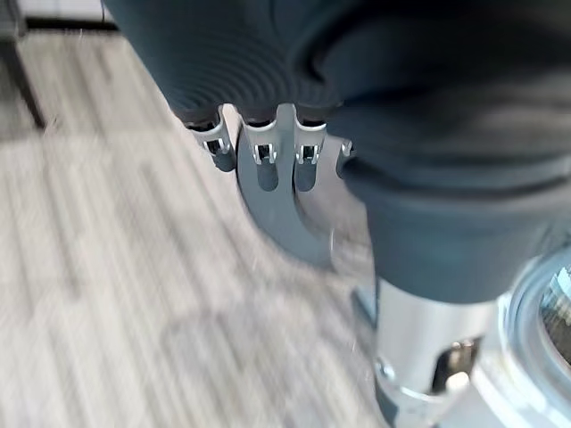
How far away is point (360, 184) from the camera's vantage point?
0.070 meters

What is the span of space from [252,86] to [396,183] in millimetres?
41

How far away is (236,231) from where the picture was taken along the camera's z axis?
26.45 inches

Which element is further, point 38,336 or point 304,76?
point 38,336

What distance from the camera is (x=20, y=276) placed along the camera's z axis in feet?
1.542

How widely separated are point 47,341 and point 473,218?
60.7 cm

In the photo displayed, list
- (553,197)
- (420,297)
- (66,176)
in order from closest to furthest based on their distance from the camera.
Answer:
(553,197), (420,297), (66,176)

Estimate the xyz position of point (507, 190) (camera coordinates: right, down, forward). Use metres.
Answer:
(0.044, -0.008, 0.058)

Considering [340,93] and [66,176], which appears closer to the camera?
[340,93]

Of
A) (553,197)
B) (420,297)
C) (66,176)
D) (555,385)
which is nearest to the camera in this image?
(553,197)

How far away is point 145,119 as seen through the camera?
71.5 centimetres

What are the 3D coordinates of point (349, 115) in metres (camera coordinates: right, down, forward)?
(0.013, -0.026, 0.064)

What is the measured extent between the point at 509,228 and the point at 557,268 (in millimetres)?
487

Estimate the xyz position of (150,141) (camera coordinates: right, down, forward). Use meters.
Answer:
(-0.353, -0.222, 0.693)

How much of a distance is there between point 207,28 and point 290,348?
0.616m

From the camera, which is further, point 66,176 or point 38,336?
point 66,176

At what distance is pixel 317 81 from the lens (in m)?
0.061

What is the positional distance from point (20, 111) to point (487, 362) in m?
1.052

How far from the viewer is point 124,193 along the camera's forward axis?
23.99 inches

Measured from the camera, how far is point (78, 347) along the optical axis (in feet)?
1.509

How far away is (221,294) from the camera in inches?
23.25

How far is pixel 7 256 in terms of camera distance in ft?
1.562

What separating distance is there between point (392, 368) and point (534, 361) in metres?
0.538
